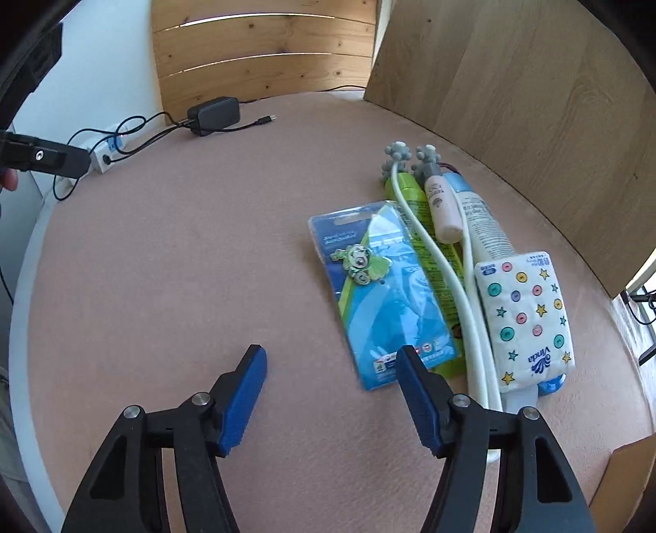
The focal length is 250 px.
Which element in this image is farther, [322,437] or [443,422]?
[322,437]

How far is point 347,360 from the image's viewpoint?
124 mm

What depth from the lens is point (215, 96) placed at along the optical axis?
0.308m

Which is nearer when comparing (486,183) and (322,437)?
(322,437)

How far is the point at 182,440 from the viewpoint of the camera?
5.3 centimetres

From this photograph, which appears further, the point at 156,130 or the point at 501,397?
the point at 156,130

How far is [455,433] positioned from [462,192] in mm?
175

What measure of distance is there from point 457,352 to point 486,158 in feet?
1.004

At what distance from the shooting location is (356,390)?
11.5 cm

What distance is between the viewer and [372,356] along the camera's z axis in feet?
0.393

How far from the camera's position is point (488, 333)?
0.371 ft

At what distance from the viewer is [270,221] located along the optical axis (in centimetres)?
17.4

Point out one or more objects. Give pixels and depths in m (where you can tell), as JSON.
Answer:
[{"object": "white tube", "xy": [488, 226], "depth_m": 0.155}, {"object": "blue carded toy packet", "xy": [381, 295], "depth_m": 0.133}, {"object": "green tube", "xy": [443, 285], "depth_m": 0.139}, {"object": "pink tube", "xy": [445, 209], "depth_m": 0.149}, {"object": "wooden board", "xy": [533, 103]}, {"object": "Vinda tissue pack", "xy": [525, 316], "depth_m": 0.102}]

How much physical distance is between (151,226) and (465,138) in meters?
0.402

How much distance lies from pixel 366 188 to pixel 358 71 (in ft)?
1.433

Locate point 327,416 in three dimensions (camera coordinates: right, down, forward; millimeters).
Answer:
(-1, 62, 107)

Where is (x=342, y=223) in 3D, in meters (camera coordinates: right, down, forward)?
(0.008, -0.037, 0.152)

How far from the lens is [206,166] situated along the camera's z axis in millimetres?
217
